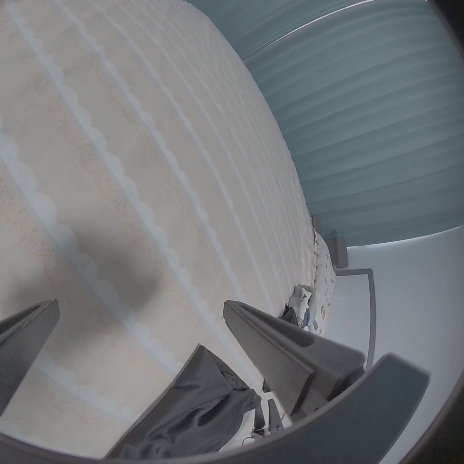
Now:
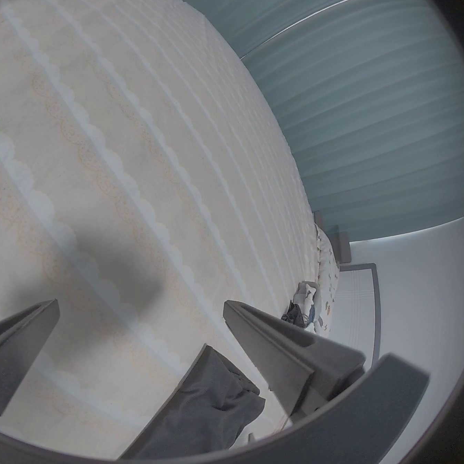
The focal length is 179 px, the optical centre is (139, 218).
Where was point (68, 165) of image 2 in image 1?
[70, 168]
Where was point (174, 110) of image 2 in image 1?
[175, 113]
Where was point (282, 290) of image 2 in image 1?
[278, 294]
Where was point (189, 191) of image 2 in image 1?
[187, 195]
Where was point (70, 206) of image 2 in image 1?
[71, 209]
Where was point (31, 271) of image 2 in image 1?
[33, 271]
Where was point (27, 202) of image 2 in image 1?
[30, 204]
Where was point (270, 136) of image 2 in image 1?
[270, 140]
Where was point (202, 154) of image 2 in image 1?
[202, 158]
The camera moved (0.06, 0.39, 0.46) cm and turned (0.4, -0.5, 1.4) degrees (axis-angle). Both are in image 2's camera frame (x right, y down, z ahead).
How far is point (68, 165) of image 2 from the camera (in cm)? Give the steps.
Match in image 1: (70, 168)
Lens distortion: too large to triangulate
Estimated depth ≈ 13.9 cm
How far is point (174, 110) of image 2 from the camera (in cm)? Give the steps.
Match in image 1: (175, 113)
Lens distortion: too large to triangulate
Estimated depth ≈ 22.8 cm
